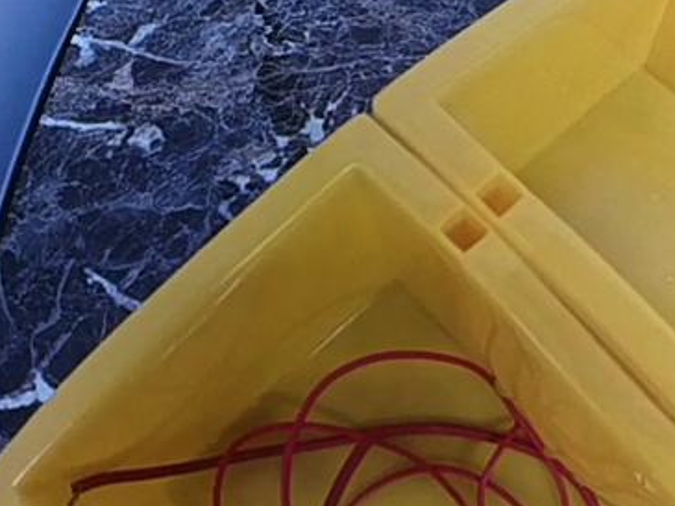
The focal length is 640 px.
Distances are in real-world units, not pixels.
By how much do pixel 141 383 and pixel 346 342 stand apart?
7.9 centimetres

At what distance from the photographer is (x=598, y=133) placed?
19.9cm

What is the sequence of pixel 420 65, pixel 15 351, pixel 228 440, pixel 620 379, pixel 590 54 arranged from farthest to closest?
1. pixel 15 351
2. pixel 228 440
3. pixel 590 54
4. pixel 420 65
5. pixel 620 379

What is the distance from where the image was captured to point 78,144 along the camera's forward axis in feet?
0.809

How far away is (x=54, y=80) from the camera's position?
267mm

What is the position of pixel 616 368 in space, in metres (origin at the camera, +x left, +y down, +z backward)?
(-0.050, 0.020, -0.104)

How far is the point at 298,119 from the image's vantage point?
22.8 centimetres

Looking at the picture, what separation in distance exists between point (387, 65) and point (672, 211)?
0.114m

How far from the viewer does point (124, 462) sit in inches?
5.83

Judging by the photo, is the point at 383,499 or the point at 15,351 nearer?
the point at 383,499

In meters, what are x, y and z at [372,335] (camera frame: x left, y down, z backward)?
(-0.011, 0.025, -0.191)

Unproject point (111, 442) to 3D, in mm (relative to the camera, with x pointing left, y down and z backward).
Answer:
(52, 42, -135)

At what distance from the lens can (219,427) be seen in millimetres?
181

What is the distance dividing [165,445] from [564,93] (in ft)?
0.490

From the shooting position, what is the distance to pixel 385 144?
12.7cm

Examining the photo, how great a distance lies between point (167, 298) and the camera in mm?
125

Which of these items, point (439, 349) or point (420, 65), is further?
point (439, 349)

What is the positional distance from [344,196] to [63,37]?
0.277 m

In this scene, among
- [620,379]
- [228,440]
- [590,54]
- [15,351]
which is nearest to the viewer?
[620,379]

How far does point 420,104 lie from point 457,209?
0.025 meters

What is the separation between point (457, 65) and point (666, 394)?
0.079 metres

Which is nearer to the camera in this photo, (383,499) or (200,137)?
(383,499)

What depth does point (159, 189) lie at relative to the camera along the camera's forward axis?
0.230 m
